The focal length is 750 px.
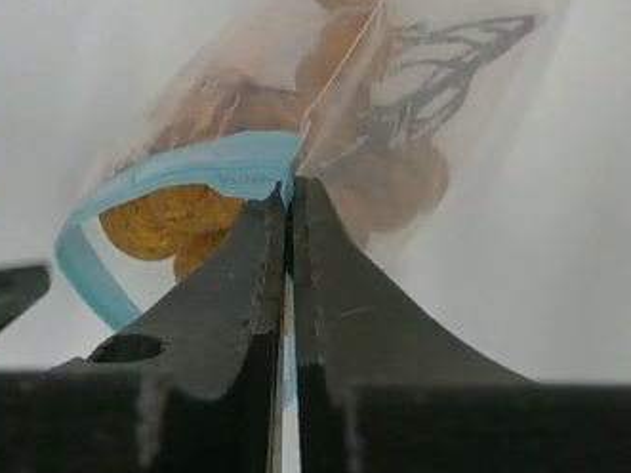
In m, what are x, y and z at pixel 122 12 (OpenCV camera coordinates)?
(-0.097, -0.114, 0.374)

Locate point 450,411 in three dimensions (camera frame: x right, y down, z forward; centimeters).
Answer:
(0.7, 0.9, 4.3)

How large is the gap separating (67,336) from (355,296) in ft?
0.957

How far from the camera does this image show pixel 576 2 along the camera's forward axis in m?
0.324

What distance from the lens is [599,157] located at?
316 millimetres

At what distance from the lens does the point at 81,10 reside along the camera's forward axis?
37.9 cm

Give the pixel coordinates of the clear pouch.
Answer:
(471, 27)

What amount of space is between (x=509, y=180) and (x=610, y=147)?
0.139 ft

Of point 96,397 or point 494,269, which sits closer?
point 96,397

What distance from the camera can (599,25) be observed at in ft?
1.054

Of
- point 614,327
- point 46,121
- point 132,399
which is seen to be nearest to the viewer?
point 132,399

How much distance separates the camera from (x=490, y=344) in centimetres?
31.9

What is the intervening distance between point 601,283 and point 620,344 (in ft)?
0.083

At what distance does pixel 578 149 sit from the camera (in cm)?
31.8

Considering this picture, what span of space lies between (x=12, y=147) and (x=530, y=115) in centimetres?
25.0

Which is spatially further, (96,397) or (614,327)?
(614,327)

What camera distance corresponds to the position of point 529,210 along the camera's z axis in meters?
0.320

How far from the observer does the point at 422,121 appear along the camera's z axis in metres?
0.324
